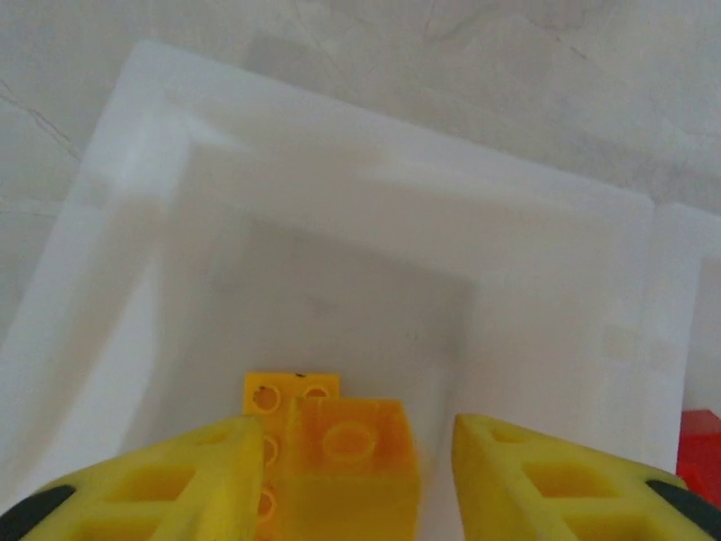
Any idea how far the red brick at (703, 442) is from the yellow bricks at (338, 451)?
a) 2.4 inches
b) 4.7 inches
c) 9.3 inches
d) 18.3 inches
b)
Need depth of the red brick at (703, 442) from the camera.
a) 11.7 inches
b) 5.4 inches
b)
From the camera, how far is the yellow bricks at (338, 451)?
a) 3.8 inches
b) 1.8 inches
a)
Find the distance between pixel (206, 258) and the camera.
a) 6.4 inches
b) 1.9 inches
c) 4.3 inches
d) 2.8 inches
a)
How far from the camera would you say pixel (277, 17) is?
a) 14.8 inches
b) 30.0 inches
c) 3.6 inches
d) 7.3 inches
d)
What's the distance between pixel (653, 398) and pixel (206, 258)?
a) 2.6 inches
b) 5.5 inches
b)
